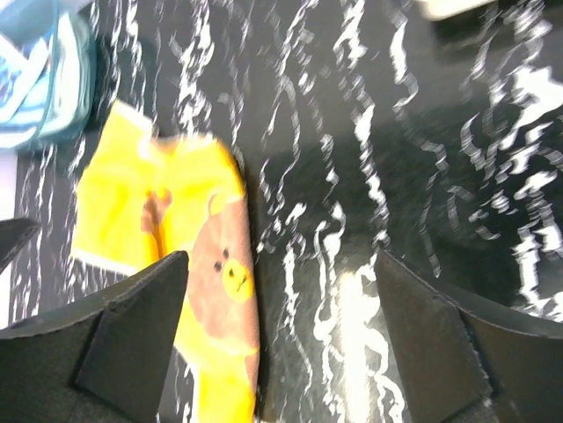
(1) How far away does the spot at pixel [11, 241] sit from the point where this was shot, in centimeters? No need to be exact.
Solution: 26 cm.
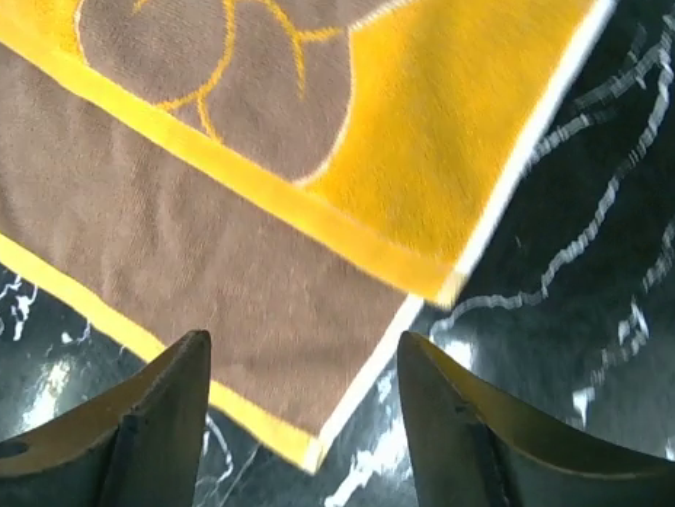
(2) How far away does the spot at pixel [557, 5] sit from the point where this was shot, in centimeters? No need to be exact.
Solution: 19 cm.
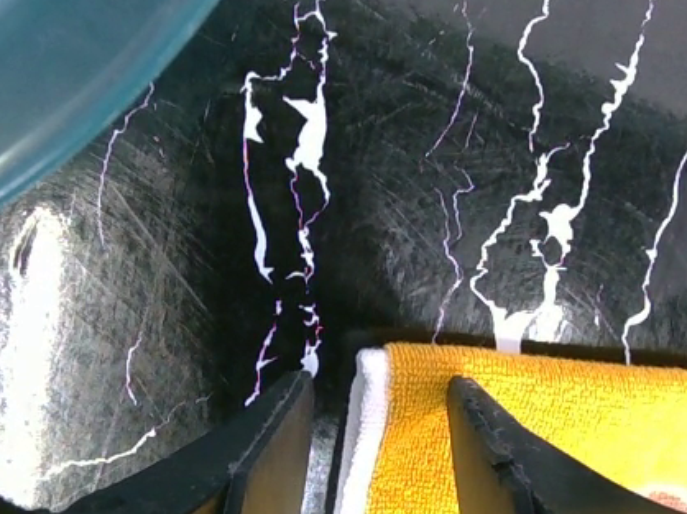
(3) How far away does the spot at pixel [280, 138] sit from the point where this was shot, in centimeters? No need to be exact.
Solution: 14 cm.
